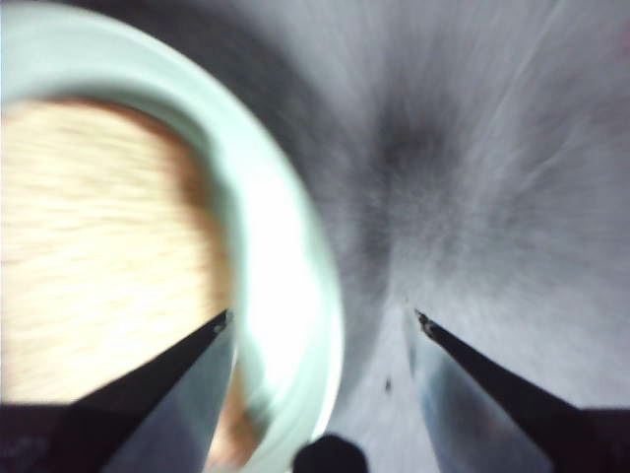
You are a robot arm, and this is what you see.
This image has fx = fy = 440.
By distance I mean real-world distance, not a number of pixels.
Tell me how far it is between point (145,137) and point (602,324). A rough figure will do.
17 centimeters.

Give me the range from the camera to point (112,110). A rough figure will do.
16 centimeters.

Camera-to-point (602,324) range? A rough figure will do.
14 centimeters.

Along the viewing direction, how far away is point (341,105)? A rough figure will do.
15 centimeters.

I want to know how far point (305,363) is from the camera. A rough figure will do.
17 centimeters.

